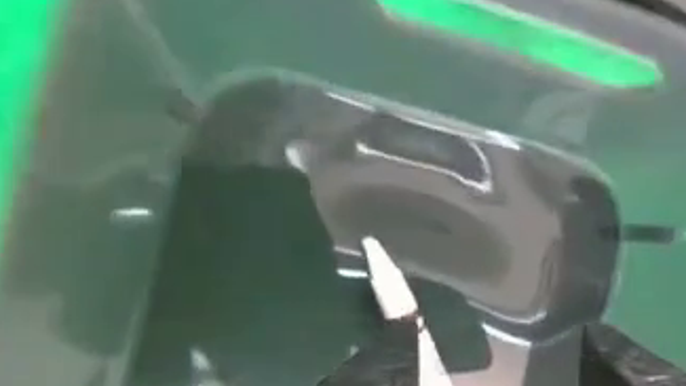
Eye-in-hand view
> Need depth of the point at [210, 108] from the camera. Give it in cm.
17.7 cm
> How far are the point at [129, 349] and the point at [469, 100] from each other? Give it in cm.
10.5 cm
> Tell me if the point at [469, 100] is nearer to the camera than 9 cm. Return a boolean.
false
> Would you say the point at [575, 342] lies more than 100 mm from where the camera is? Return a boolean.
true
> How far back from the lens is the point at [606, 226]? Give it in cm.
18.4 cm
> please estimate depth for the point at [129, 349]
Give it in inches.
6.8 in
